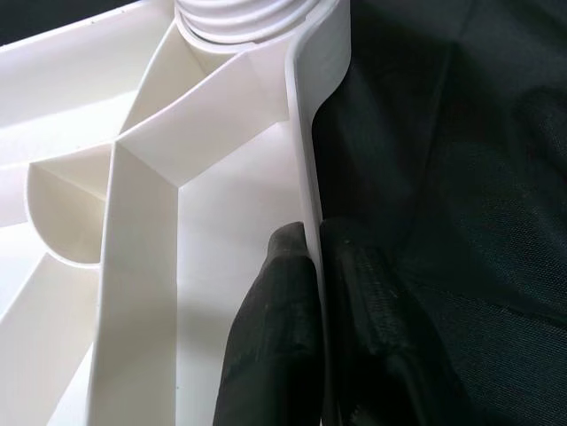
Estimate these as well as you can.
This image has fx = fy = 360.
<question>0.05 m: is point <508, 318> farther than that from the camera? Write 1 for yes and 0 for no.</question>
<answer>1</answer>
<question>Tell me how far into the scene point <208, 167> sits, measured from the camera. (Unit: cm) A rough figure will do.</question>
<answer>It's about 15 cm away.</answer>
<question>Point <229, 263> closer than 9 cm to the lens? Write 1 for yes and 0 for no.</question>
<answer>0</answer>
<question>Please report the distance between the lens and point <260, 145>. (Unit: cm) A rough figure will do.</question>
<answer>15 cm, roughly.</answer>
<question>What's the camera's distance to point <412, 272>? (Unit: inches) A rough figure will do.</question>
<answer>5 in from the camera.</answer>
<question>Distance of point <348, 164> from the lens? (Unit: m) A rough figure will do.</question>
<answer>It's roughly 0.15 m from the lens.</answer>
